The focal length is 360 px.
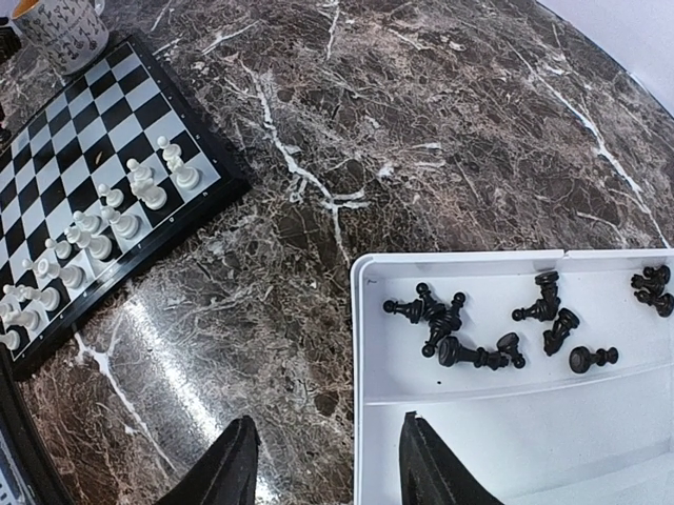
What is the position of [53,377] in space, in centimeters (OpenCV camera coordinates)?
(-23.7, 10.7, 23.7)

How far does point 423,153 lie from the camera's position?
0.865 feet

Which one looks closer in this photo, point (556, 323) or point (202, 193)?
point (556, 323)

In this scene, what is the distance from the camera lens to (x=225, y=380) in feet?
0.749

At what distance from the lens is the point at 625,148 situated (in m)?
0.250

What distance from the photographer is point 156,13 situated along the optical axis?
362 millimetres

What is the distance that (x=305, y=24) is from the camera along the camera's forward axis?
0.320 meters

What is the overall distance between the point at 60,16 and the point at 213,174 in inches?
11.75

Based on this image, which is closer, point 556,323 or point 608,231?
point 556,323

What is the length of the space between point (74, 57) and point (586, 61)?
590mm

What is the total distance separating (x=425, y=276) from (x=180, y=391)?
186 mm

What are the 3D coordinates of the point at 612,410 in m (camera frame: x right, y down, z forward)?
(0.207, 0.115, 0.188)

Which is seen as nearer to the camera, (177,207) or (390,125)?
(177,207)

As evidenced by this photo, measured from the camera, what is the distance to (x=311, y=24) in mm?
319

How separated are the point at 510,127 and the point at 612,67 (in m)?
0.195

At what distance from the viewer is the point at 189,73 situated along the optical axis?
31.5 centimetres

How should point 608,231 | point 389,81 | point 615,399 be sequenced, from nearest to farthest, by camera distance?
point 615,399 < point 608,231 < point 389,81

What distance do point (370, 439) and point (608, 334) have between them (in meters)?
0.188

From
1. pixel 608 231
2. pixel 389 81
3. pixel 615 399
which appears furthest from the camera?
pixel 389 81

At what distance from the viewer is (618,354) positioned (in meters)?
0.199

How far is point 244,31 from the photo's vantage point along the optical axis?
12.84 inches

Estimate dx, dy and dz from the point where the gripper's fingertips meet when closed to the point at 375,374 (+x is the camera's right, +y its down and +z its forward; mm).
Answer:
(30, 24, 123)

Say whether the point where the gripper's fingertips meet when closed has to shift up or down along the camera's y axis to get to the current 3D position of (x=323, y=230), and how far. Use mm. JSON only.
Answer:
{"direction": "up", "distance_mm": 67}

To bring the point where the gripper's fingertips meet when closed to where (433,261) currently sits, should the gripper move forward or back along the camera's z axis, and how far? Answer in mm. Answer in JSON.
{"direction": "forward", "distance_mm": 106}

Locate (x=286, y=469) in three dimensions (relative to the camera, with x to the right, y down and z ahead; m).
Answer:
(-0.026, 0.142, 0.207)

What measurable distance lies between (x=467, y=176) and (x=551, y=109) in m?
0.122

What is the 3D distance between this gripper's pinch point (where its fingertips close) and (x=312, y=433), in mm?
137
